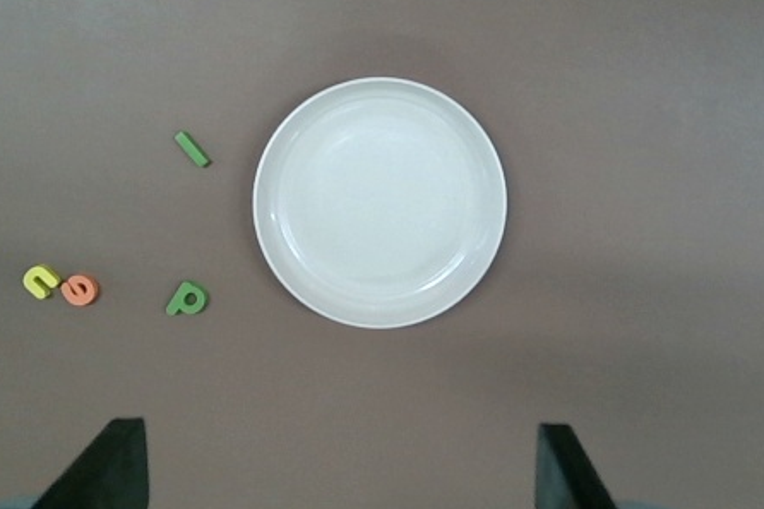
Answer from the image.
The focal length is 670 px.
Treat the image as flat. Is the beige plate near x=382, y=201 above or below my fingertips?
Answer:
Above
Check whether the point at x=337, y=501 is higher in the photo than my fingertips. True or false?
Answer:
False
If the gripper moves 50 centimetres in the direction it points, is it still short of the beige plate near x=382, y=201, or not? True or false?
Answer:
False
